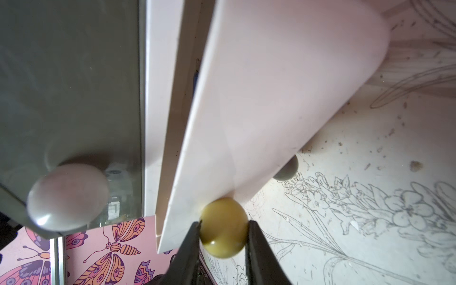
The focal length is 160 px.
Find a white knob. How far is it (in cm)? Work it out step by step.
Position in the image: (67, 197)
Endpoints: (50, 171), (86, 224)
Size in pixels = √((86 − 50)² + (224 − 171)²) = 64 px
Physical size ≈ 2.8 cm
Distance from the camera = focal length × physical size ÷ size in pixels = 160 × 2.8 ÷ 64 = 7.0 cm
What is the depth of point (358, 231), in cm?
12.6
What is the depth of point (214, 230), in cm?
8.5
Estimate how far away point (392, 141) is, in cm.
10.7
